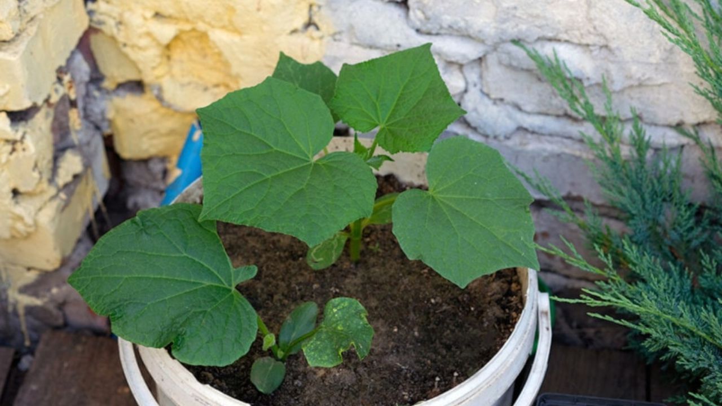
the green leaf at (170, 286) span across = 4.7 inches
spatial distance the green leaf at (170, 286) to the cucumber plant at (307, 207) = 4.1 inches
